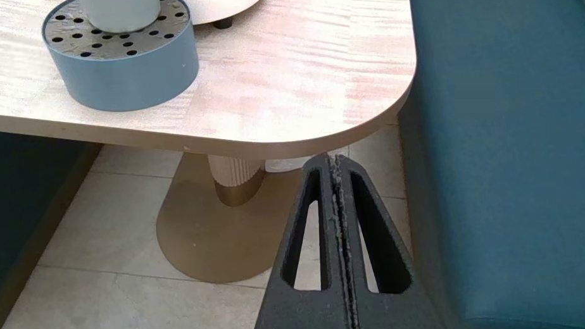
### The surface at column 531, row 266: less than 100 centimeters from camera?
yes

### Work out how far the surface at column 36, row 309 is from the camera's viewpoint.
The surface at column 36, row 309 has a depth from the camera of 94.0 centimeters.

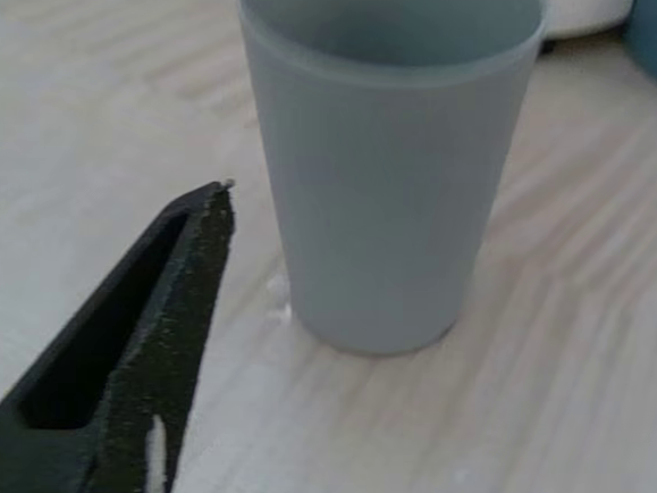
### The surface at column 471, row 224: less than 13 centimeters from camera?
no

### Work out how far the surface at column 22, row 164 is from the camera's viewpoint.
The surface at column 22, row 164 has a depth from the camera of 32.2 centimeters.

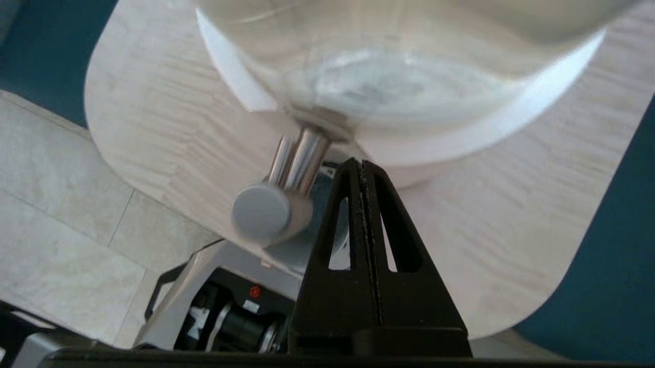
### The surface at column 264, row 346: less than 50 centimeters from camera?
no

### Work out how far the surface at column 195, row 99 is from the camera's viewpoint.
The surface at column 195, row 99 has a depth from the camera of 40.8 centimeters.

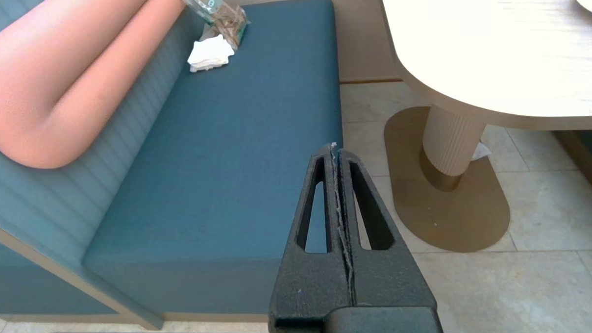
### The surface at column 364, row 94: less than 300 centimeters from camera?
yes

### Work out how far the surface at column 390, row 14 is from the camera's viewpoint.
The surface at column 390, row 14 has a depth from the camera of 51.9 centimeters.

